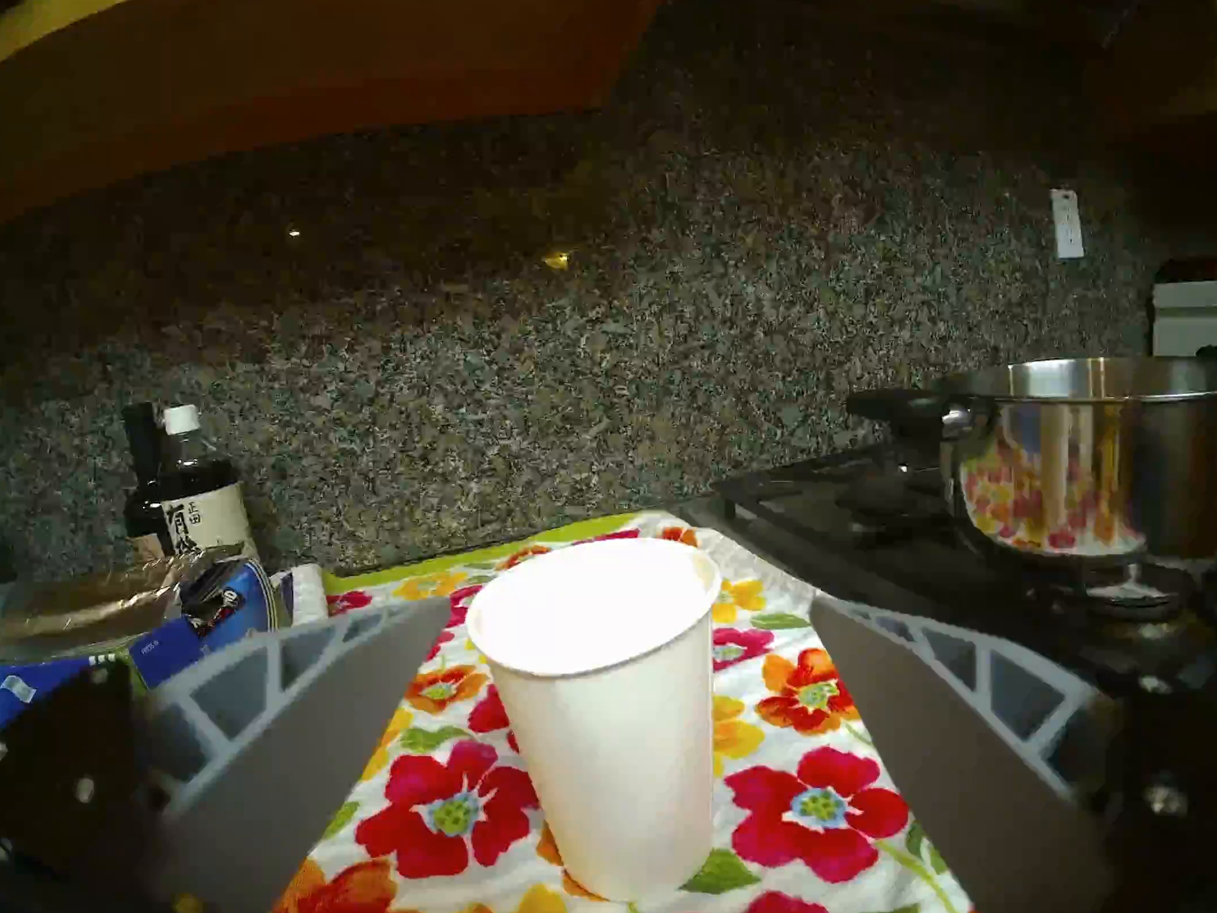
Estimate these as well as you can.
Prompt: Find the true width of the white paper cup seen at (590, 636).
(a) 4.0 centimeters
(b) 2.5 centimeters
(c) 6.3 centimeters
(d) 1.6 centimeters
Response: c

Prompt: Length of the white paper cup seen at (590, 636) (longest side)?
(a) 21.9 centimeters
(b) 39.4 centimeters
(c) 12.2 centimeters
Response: c

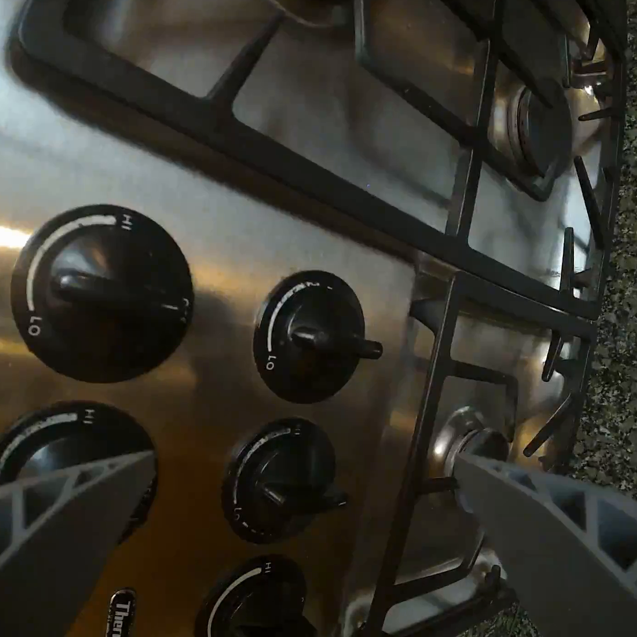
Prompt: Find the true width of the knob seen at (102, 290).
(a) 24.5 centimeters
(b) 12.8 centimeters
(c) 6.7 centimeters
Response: c

